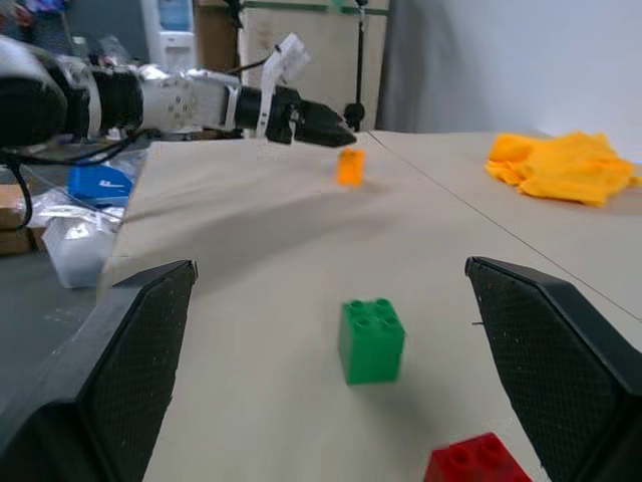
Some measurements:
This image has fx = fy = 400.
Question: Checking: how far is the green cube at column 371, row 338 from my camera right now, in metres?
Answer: 0.222 m

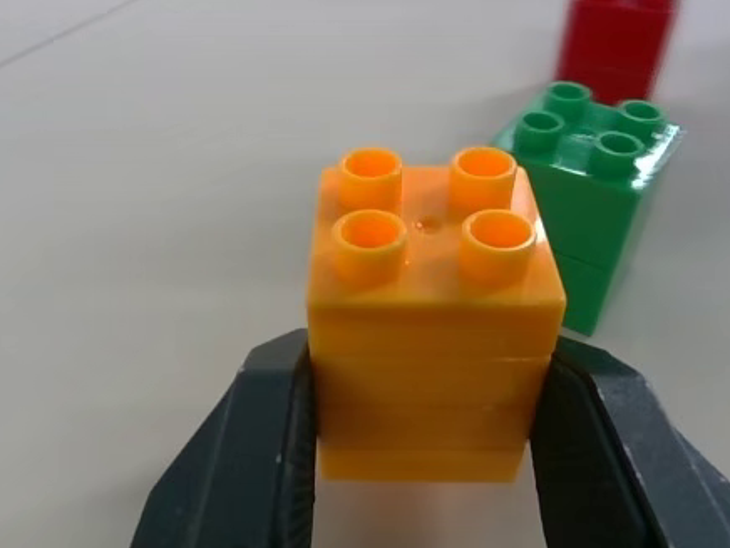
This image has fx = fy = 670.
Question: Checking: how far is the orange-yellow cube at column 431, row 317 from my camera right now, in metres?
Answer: 0.082 m

